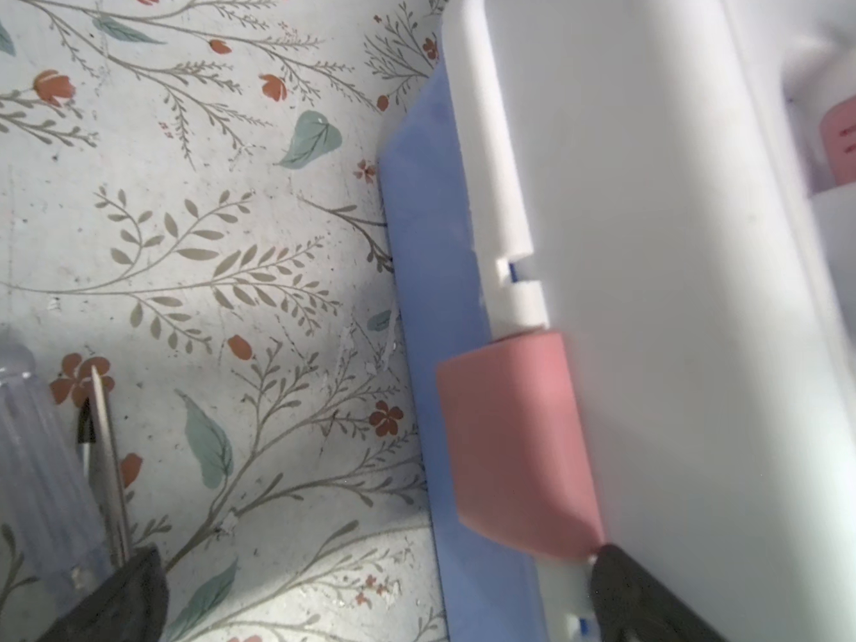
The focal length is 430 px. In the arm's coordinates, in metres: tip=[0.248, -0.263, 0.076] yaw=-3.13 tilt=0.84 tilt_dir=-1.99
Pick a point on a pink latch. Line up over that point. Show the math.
Pink latch: pixel (513, 441)
Going straight down, the gripper lands at: (293, 532)
Error right in the picture ≈ 0.035 m
Error up in the picture ≈ 0.027 m
Picture right, in the arm's axes = (cos(yaw), sin(yaw)) = (cos(-3.13), sin(-3.13)) = (-1.000, -0.012)
Picture up, in the arm's axes = (-sin(yaw), cos(yaw)) = (0.012, -1.000)
Move = error right × picture right + error up × picture up = 0.035 × (-1.000, -0.012) + 0.027 × (0.012, -1.000) = (-0.035, -0.027) m
Goal = tip + move = (0.248, -0.263) + (-0.035, -0.027) = (0.213, -0.290) m
Length of the move = √((-0.035)² + (-0.027)²) = 0.044 m
Lined up to begin with (within 0.02 m)? 0.044 ≥ 0.02, so no
